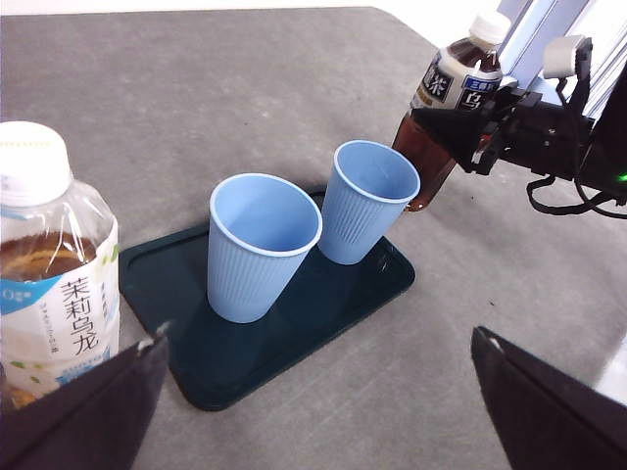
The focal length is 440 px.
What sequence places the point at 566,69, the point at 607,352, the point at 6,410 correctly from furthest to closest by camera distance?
the point at 607,352
the point at 566,69
the point at 6,410

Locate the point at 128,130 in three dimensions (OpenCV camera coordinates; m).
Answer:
(-0.219, -0.121, 0.511)

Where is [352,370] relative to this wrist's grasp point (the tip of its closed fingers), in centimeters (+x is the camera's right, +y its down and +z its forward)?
(2.6, 8.8, 26.6)

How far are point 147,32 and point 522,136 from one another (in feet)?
1.822

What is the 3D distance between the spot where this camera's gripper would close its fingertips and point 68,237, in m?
0.125

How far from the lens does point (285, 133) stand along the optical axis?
0.606 m

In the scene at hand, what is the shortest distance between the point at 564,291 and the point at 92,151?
22.57 inches

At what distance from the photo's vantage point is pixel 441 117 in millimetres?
433

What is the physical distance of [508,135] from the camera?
1.362 ft

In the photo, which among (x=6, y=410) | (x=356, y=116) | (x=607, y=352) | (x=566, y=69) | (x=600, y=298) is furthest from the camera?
(x=356, y=116)

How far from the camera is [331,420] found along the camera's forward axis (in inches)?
13.93

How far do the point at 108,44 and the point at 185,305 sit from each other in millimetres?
438

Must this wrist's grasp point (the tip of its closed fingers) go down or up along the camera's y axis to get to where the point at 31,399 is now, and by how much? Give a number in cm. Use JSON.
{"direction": "down", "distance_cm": 6.5}

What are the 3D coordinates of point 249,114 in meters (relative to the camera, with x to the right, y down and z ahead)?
(-0.098, -0.168, 0.610)

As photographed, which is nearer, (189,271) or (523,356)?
(523,356)

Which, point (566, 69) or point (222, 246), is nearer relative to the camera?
point (222, 246)

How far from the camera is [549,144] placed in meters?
0.400

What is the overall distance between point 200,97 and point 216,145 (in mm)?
101

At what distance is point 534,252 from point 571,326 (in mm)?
115

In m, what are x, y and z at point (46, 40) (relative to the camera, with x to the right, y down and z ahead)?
(-0.354, -0.253, 0.574)

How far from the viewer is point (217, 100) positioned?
1.996 feet

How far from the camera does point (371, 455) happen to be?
345mm

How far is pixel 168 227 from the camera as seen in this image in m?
0.434

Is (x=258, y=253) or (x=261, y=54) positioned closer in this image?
(x=258, y=253)

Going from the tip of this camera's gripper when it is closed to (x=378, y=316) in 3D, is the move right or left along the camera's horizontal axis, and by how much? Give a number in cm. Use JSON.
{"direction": "right", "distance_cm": 5.6}

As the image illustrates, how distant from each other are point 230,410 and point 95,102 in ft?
1.300

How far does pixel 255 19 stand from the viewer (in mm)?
823
